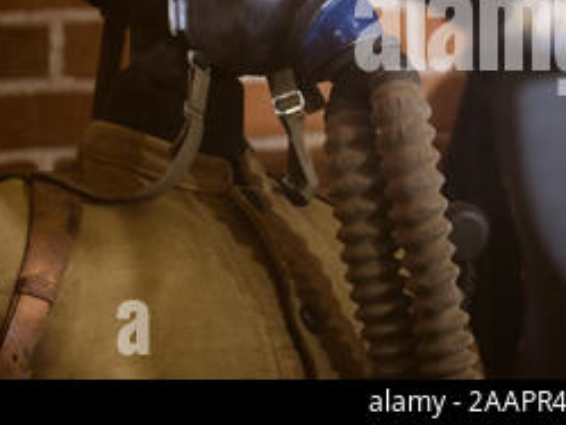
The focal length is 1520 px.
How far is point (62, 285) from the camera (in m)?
1.201
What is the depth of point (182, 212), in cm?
128.7
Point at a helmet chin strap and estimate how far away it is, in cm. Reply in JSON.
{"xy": [285, 112], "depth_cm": 125.6}
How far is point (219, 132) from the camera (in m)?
1.308
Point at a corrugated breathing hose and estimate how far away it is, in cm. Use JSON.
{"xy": [396, 228], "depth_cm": 112.7}
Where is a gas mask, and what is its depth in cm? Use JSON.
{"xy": [273, 10], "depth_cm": 122.2}
